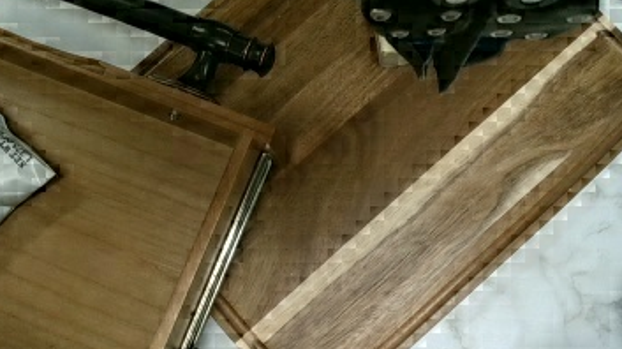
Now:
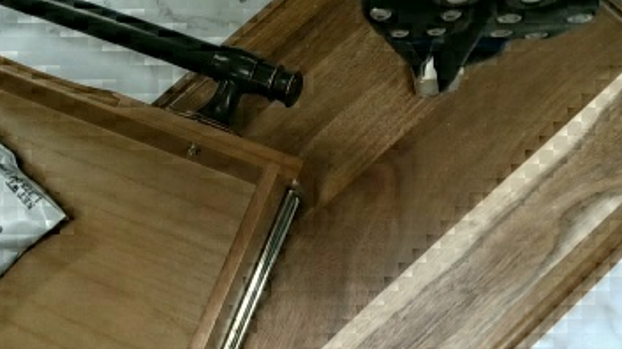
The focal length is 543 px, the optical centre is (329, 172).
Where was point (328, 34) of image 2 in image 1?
[299, 6]
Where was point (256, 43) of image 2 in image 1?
[230, 13]
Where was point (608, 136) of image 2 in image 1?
[550, 106]
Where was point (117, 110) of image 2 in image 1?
[103, 78]
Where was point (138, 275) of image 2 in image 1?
[124, 229]
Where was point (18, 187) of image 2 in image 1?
[10, 147]
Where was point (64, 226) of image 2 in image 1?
[52, 183]
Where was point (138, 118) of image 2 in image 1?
[123, 86]
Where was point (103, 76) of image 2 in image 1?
[82, 40]
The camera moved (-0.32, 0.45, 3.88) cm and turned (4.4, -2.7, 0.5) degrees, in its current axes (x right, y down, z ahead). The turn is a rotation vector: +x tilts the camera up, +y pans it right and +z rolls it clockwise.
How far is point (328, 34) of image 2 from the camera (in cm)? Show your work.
In image 1: (299, 6)
Lens distortion: small
Without the rotation = (299, 6) rotated by (-4.4, 2.7, -0.5) degrees = (324, 51)
Disparity in y = 51 - 34 = 17 px
Pixels from centre = 51 - 172 = -121 px
Depth = (focal length * move down - pixels from centre * move ahead) / disparity = (543 * 0.45 - (-121) * 3.88) / 17 = (244.35 - (-469.48)) / 17 = 713.83 / 17 = 42.0 cm
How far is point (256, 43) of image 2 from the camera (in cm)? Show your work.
In image 1: (230, 13)
Lens distortion: small
Without the rotation = (230, 13) rotated by (-4.4, 2.7, -0.5) degrees = (257, 59)
Disparity in y = 59 - 43 = 16 px
Pixels from centre = 59 - 172 = -113 px
Depth = (focal length * move down - pixels from centre * move ahead) / disparity = (543 * 0.45 - (-113) * 3.88) / 16 = (244.35 - (-438.44)) / 16 = 682.79 / 16 = 42.7 cm
